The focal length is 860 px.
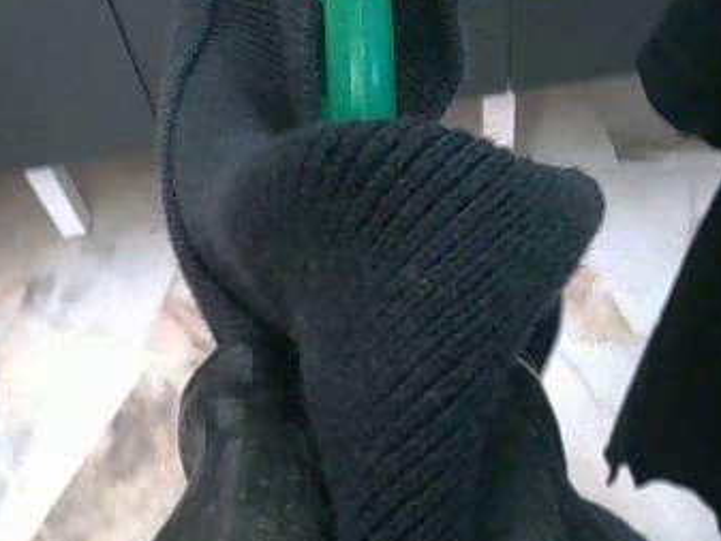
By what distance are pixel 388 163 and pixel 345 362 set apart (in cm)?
1.5

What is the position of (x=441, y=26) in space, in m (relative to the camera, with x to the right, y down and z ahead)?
(0.010, -0.031, 0.116)

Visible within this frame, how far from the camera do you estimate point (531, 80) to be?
3.011 feet

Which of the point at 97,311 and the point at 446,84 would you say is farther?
the point at 97,311

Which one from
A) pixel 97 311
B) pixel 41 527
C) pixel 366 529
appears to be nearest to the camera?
pixel 366 529

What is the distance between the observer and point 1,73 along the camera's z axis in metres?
0.852

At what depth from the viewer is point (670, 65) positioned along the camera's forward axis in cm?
45.6

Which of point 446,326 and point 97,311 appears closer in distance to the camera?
point 446,326

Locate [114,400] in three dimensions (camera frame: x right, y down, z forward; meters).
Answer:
(-0.293, 0.155, 0.989)

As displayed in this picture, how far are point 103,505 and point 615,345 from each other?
0.592 metres

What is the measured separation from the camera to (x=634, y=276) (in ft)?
3.371

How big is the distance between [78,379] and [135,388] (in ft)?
0.264

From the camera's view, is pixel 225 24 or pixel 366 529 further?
pixel 225 24

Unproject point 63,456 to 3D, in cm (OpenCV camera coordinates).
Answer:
(-34.4, 21.5, 95.0)

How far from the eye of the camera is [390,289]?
0.201 feet

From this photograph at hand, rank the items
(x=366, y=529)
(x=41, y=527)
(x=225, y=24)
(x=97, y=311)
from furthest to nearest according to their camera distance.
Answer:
1. (x=97, y=311)
2. (x=41, y=527)
3. (x=225, y=24)
4. (x=366, y=529)

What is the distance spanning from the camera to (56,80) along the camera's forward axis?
0.865 meters

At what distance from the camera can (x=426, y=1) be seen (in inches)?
4.47

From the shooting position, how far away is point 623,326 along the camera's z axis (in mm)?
983

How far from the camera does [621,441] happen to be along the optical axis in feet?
2.111

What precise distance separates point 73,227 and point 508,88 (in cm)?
59.8

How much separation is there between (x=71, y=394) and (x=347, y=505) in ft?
3.339
